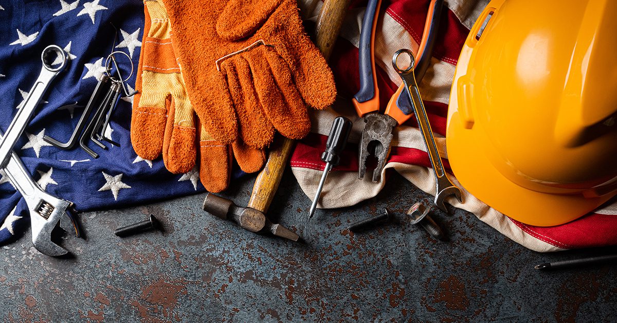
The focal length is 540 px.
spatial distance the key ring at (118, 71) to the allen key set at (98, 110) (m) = 0.049
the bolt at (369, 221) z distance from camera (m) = 0.587
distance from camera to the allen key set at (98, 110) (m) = 0.609
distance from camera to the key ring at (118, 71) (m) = 0.609
